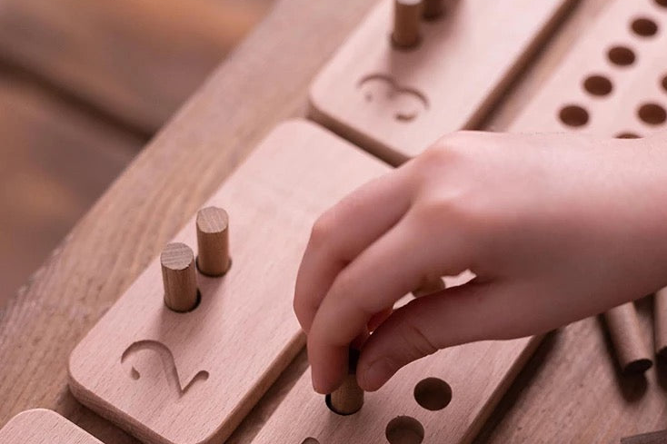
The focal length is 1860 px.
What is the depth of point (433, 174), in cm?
47.3
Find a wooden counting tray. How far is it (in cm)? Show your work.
Pixel: (233, 309)
Edges: (129, 431), (336, 137)
Apparent size = √((336 − 129)² + (431 − 137)²) = 360 px
Real size ≈ 10.3 cm
Distance from the camera = focal length × real size ÷ apparent size = 1860 × 10.3 ÷ 360 = 53.2 cm
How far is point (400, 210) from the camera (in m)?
0.477
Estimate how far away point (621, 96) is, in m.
0.593
